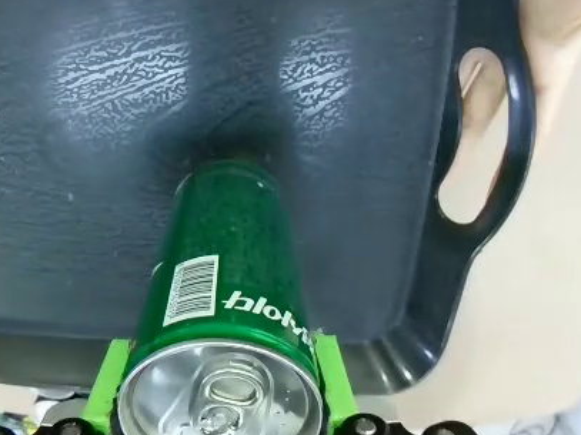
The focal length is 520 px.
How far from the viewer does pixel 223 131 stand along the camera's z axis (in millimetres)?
248

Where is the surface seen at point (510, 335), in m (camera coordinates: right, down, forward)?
(0.261, 0.139, 0.566)

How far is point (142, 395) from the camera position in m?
0.109

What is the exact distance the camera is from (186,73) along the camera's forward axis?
23.4 cm

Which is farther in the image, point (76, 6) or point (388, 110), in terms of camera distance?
point (388, 110)

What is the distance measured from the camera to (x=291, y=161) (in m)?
0.258

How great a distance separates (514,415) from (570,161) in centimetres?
36.4

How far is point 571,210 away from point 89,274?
18.50 inches

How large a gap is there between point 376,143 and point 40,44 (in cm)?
17.3

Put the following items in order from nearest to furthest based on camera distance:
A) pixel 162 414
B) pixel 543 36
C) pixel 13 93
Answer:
pixel 162 414 → pixel 543 36 → pixel 13 93

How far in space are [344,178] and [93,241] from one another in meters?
0.137

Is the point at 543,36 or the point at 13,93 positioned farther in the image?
the point at 13,93

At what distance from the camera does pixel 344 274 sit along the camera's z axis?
28.9 cm

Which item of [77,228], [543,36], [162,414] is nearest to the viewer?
[162,414]

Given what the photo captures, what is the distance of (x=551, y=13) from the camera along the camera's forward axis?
195mm

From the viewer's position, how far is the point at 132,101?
23.6cm

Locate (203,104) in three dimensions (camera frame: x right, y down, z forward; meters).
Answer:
(-0.041, -0.054, 0.241)

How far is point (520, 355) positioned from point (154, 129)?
53.1 cm

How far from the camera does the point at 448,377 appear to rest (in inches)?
23.05

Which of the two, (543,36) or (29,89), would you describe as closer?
(543,36)

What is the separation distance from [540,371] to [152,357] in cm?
63.0

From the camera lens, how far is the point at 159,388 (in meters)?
0.109

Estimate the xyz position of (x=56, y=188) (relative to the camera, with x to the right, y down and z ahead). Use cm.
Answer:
(-12.1, -1.4, 25.0)
